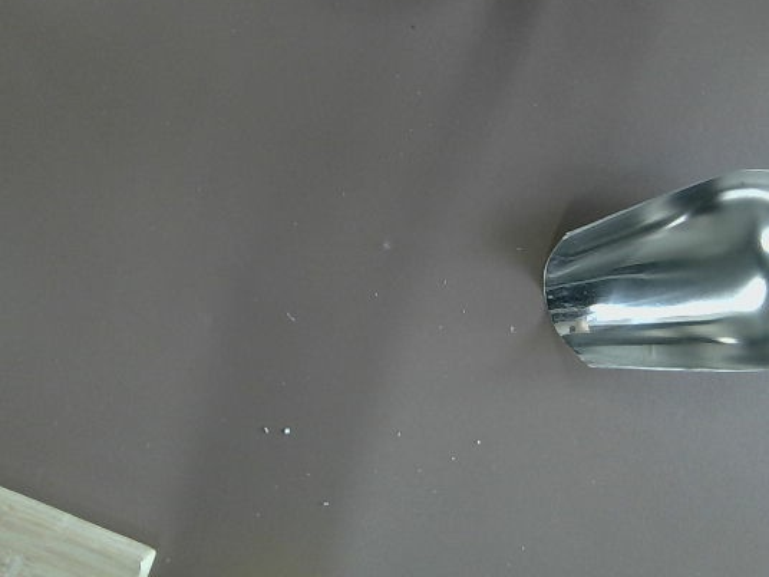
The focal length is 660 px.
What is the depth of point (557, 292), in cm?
34.9
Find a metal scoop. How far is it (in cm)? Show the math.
Position in the image: (703, 274)
Opposite edges: (730, 174), (730, 371)
Size in the image = 371 - 174 = 197 px
Actual size ~ 9.9 cm
Distance = focal length * actual size / size in the image = 660 * 9.9 / 197 = 33.2 cm
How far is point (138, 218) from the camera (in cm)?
35.2
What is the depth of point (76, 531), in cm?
34.6
